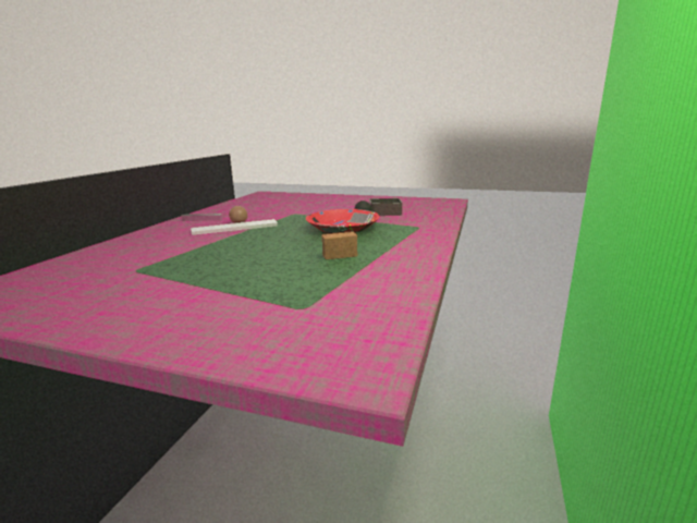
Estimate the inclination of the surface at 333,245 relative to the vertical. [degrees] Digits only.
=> 0
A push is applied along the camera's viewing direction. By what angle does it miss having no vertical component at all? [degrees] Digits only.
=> 19
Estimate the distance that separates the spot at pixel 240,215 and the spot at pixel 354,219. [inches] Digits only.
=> 10
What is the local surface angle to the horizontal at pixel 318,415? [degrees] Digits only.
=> 90
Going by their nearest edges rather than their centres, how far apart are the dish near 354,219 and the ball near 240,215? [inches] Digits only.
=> 5
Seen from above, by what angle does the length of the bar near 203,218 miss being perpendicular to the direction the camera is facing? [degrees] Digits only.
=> 0
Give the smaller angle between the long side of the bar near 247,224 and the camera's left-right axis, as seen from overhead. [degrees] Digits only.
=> 21
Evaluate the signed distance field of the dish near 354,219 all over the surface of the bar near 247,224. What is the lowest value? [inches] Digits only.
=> 3
